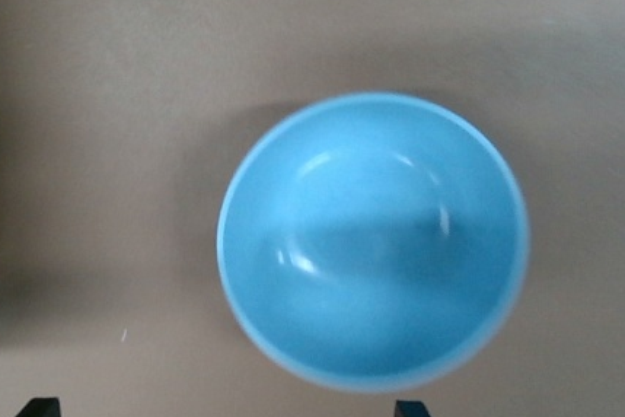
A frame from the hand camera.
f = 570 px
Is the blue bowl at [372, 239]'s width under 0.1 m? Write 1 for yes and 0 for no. 0
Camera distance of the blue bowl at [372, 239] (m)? About 0.291 m
